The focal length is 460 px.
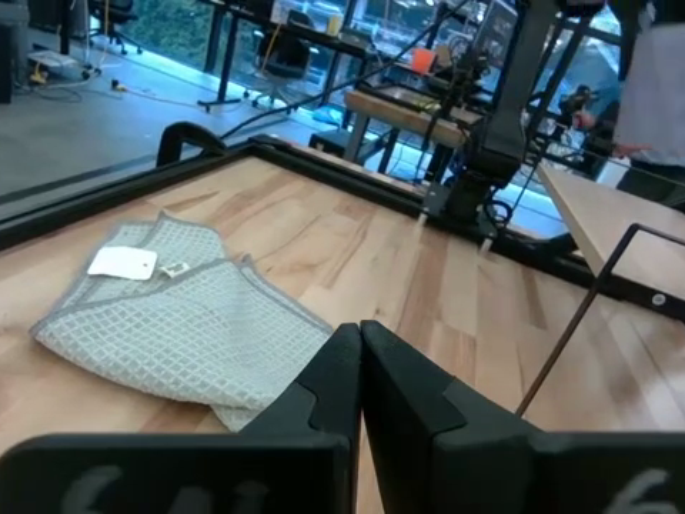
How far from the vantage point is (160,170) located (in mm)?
578

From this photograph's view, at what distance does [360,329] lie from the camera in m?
0.101

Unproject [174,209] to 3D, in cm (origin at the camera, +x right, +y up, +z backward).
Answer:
(-19.4, 5.5, -52.5)

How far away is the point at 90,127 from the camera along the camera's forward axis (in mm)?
3229

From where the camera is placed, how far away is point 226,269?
412 mm

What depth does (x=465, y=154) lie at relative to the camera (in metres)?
0.717

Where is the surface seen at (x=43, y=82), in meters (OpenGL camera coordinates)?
(-2.493, 1.459, -3.689)

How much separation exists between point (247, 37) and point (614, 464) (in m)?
5.190

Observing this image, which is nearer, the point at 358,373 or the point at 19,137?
the point at 358,373

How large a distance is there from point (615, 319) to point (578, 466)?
71.5 centimetres

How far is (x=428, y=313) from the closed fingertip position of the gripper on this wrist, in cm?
40.3

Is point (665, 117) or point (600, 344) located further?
point (600, 344)

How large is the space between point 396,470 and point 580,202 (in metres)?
0.497

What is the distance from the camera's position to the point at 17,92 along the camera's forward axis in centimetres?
338.1

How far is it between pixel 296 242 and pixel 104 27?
541.9 centimetres

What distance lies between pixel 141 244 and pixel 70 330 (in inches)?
5.95

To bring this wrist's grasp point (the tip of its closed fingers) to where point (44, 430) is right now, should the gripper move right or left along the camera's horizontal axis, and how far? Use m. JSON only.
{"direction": "left", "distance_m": 0.167}

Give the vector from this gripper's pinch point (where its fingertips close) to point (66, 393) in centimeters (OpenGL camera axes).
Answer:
(-17.0, -6.2, -15.7)

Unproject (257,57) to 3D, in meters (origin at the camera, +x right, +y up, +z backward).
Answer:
(-0.872, 2.033, -4.686)

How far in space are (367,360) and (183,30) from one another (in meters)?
5.457

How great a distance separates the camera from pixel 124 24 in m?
4.776

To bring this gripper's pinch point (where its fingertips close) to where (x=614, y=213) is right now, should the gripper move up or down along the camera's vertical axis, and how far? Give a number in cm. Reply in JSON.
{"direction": "up", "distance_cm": 6.6}

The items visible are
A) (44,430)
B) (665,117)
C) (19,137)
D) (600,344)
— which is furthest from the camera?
(19,137)

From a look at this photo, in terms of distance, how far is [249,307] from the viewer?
0.387 meters

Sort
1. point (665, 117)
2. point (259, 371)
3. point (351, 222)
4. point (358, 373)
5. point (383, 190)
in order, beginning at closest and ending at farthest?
point (358, 373) < point (259, 371) < point (665, 117) < point (351, 222) < point (383, 190)

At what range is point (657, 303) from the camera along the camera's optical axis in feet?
1.044
